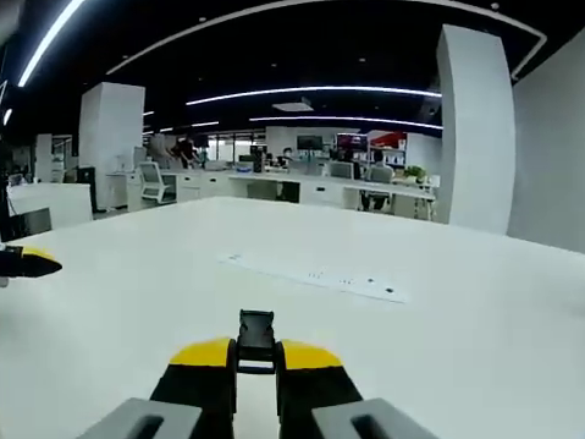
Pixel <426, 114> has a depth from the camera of 4.41 metres.
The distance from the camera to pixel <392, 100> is 4.39 metres.
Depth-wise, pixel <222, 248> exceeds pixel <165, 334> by 0.23 metres.
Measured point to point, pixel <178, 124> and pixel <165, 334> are 5.41 metres apart.
